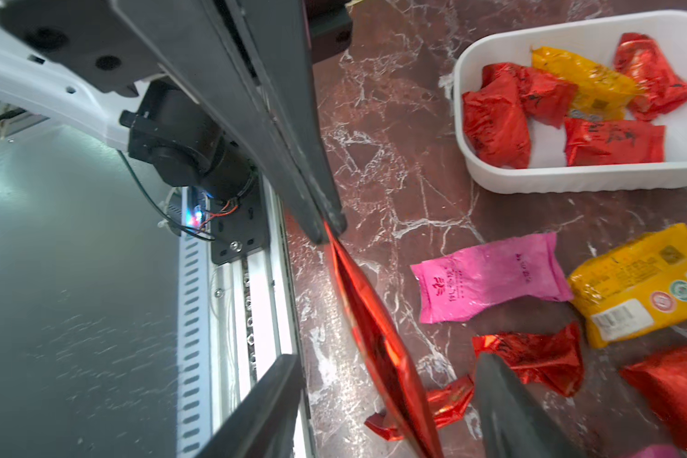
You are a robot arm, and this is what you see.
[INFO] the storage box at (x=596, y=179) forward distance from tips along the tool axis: 18.7 cm
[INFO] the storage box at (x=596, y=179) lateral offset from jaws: right by 18.4 cm
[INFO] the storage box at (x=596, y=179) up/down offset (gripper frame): down by 2.4 cm
